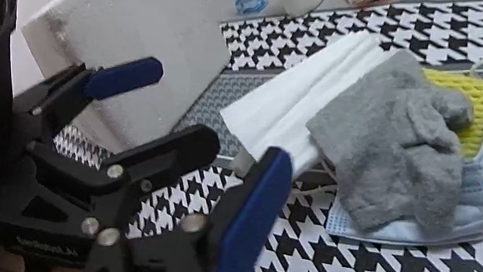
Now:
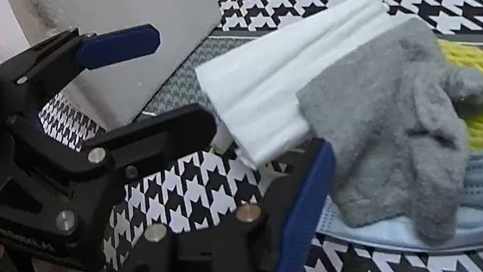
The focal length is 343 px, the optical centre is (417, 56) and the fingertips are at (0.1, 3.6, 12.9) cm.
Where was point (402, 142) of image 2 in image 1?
[398, 154]
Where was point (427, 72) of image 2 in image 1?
[417, 96]
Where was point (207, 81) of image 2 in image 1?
[234, 121]
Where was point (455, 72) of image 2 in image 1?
[440, 96]
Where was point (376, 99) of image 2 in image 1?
[370, 118]
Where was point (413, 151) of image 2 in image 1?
[412, 159]
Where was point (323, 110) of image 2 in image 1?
[327, 131]
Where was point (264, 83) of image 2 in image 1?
[282, 118]
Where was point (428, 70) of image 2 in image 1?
[417, 95]
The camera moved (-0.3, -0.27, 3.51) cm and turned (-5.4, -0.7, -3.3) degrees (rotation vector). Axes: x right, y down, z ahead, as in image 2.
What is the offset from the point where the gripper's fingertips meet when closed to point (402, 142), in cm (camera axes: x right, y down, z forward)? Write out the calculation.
Match in image 1: (398, 154)
Lens distortion: small
Without the rotation = (398, 154) rotated by (5.4, 0.7, 3.3) degrees = (398, 119)
Parallax in y = 119 − 142 = -23 px
Pixels from centre = 119 − 56 = 63 px
Depth = (focal length × move down − pixels from centre × move ahead) / parallax = (343 × (-0.27) − 63 × 3.51) / (-23) = (-92.61 − 221.13) / (-23) = -313.74 / (-23) = 13.6 cm
Right of the camera = (x − centre x) × depth / focal length = (402 − 417) × 13.6 / 343 = -0.6 cm
Down from the camera = (y − centre y) × depth / focal length = (142 − 56) × 13.6 / 343 = 3.4 cm
From the fingertips = (right, down, depth) − fingertips = (-0.6, 3.4, 13.6) − (0.1, 3.6, 12.9) = (-0.7, -0.2, 0.7) cm
Is that point where the fingertips would close? maybe
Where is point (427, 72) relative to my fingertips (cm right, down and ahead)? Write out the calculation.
Match in image 1: (417, 96)
Lens distortion: small
Without the rotation = (417, 96) rotated by (5.4, 0.7, 3.3) degrees = (420, 64)
Parallax in y = 64 − 72 = -8 px, too small to triangulate
Depth ≈ 15.2 cm
Right of the camera = (x − centre x) × depth / focal length = (427 − 417) × 15.2 / 343 = 0.4 cm
Down from the camera = (y − centre y) × depth / focal length = (72 − 56) × 15.2 / 343 = 0.7 cm
From the fingertips = (right, down, depth) − fingertips = (0.4, 0.7, 15.2) − (0.1, 3.6, 12.9) = (0.3, -2.9, 2.3) cm
Is that point where the fingertips would close? no
